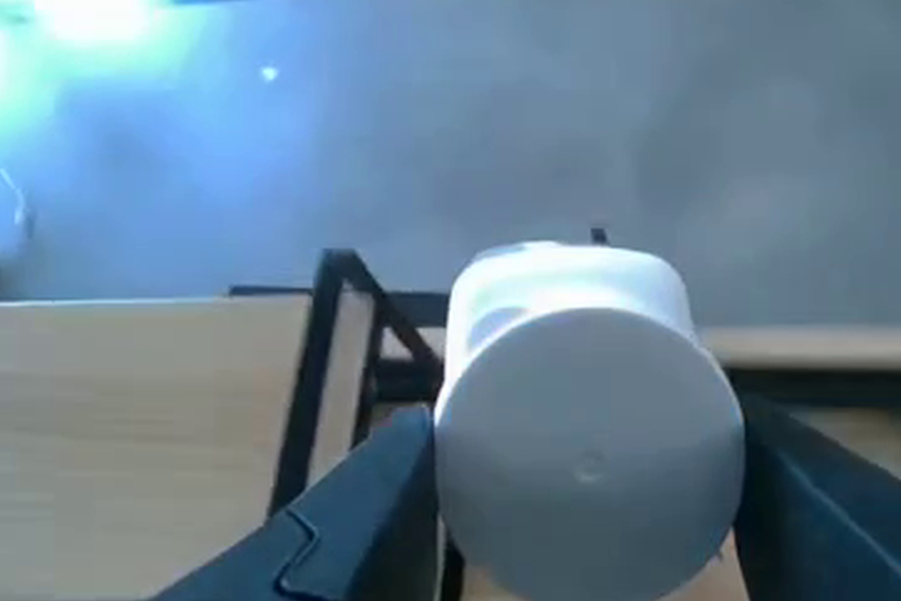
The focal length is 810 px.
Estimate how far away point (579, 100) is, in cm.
160.0
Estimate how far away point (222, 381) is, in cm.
30.5
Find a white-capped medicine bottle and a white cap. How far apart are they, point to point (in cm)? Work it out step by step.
White-capped medicine bottle: at (591, 435), depth ≈ 9.6 cm
White cap: at (443, 473), depth ≈ 9.7 cm
Offset in the image plane ≈ 1.8 cm
Depth offset = 9.7 - 9.6 = 0.1 cm
Total distance = sqrt(offset in the image plane^2 + depth offset^2) = sqrt(1.8^2 + 0.1^2) = 1.8 cm
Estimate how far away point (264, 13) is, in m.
1.905
